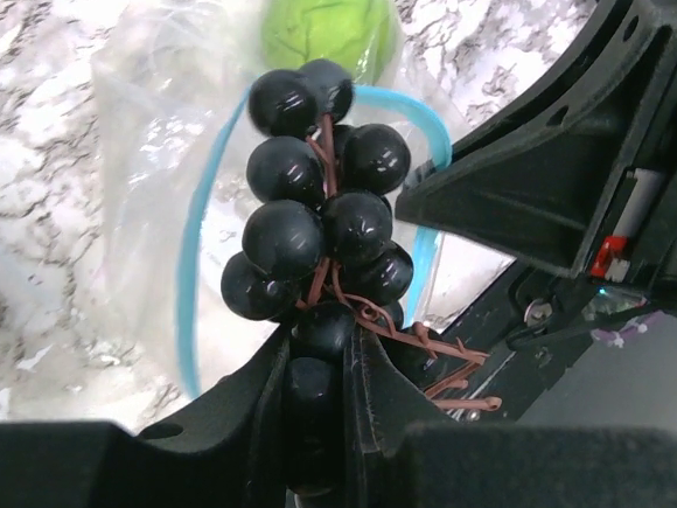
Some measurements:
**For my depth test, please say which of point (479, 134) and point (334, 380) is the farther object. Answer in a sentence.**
Of the pair point (479, 134) and point (334, 380), the one farther out is point (479, 134).

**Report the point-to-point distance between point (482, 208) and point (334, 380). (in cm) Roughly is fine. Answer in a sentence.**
A straight line from point (482, 208) to point (334, 380) would be 13 centimeters long.

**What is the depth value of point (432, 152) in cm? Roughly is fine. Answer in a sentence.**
Seen from the camera, point (432, 152) lies at a depth of 22 centimeters.

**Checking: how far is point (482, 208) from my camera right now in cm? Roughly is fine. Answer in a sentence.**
From where the picture was taken, point (482, 208) is about 21 centimeters away.

